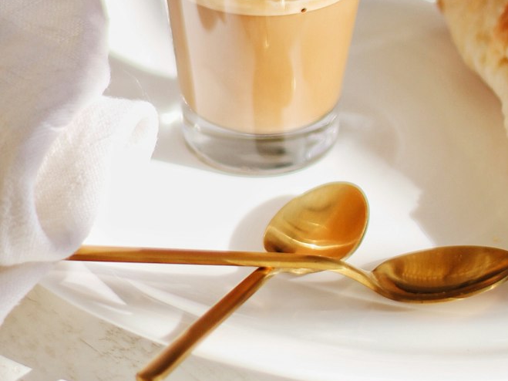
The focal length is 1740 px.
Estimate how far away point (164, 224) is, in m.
0.479
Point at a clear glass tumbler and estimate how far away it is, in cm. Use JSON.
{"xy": [263, 5], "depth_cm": 48.5}
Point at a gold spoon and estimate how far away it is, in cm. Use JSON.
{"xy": [385, 278], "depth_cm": 44.8}
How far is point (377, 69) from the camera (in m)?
0.556
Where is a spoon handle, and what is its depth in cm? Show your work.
Pixel: (207, 259)
Endpoints: (71, 254), (346, 264)
Size in the image = √((346 − 71)² + (264 − 254)²) = 275 px
Real size ≈ 6.9 cm
Depth = focal length × real size / size in the image = 1740 × 6.9 / 275 = 43.7 cm
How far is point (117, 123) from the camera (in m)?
0.457
